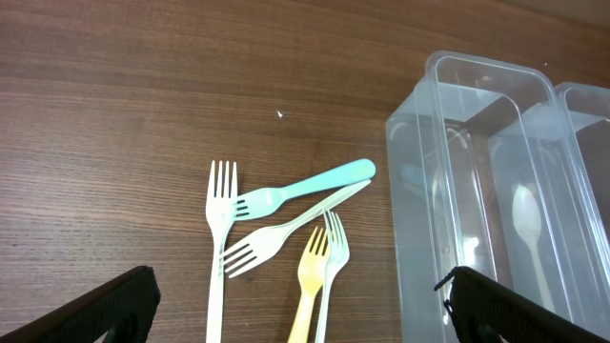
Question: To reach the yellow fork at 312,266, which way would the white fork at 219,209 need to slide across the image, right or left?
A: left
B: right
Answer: B

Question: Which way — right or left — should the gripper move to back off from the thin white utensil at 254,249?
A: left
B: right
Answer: B

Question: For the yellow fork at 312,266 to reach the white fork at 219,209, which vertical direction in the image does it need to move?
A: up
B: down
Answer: A

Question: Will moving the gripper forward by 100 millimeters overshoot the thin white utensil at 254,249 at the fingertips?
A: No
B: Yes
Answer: A

